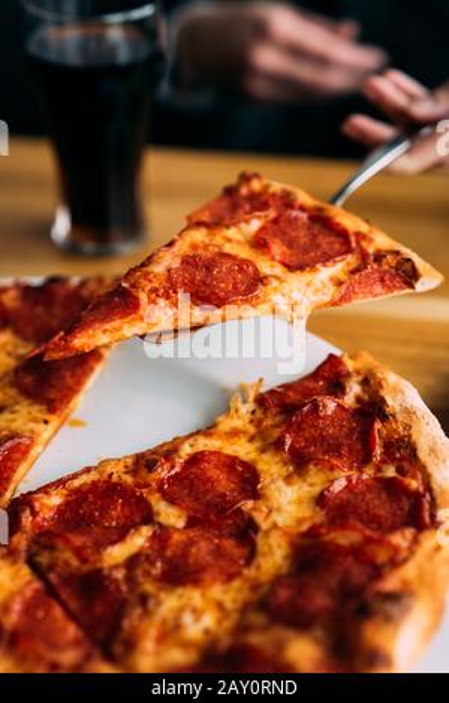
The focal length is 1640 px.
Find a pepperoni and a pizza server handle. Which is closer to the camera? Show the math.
Pepperoni: at (193, 555), depth ~ 63.2 cm
Pizza server handle: at (379, 162), depth ~ 79.6 cm
Comparison: 63.2 < 79.6
Closer: pepperoni
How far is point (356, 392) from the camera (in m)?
0.715
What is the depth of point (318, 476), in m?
0.667
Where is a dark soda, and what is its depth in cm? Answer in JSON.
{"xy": [96, 124], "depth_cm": 82.0}
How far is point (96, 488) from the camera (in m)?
0.668
